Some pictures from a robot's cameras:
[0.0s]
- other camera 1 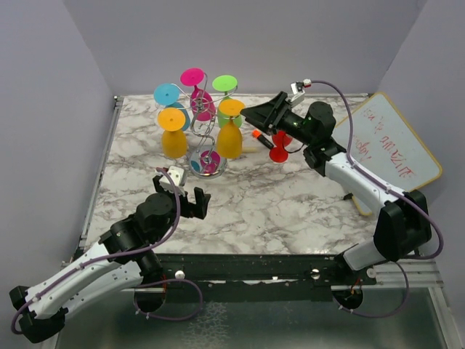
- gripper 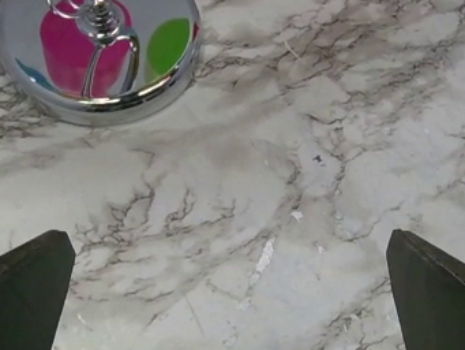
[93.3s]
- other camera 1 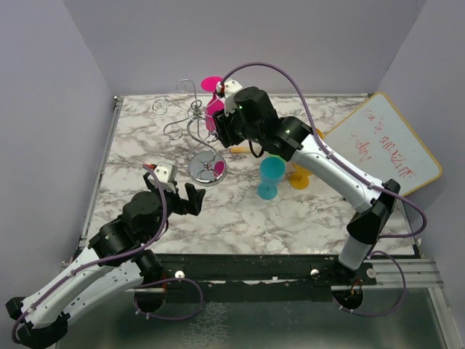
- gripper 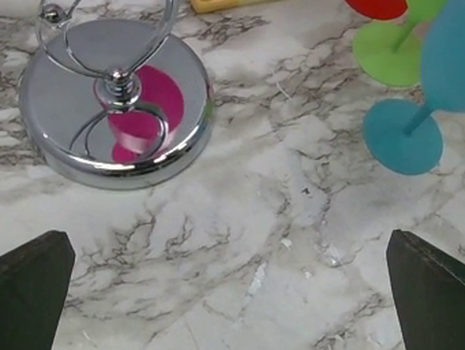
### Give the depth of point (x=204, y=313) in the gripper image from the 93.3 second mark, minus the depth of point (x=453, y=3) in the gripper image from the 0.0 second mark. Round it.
-9 centimetres

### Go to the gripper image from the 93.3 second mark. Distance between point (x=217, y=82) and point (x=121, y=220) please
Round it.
14 centimetres

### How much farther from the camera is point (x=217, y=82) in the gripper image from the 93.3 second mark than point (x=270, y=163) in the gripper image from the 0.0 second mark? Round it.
7 centimetres

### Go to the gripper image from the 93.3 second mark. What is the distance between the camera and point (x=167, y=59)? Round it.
43 centimetres

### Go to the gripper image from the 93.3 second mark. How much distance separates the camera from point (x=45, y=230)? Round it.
38 centimetres

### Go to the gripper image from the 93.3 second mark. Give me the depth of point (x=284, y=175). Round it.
43 centimetres

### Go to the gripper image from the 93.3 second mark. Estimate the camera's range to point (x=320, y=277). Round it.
39 centimetres

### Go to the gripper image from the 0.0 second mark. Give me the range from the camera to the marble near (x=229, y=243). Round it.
36 centimetres

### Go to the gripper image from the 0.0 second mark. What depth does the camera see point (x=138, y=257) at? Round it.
35 centimetres

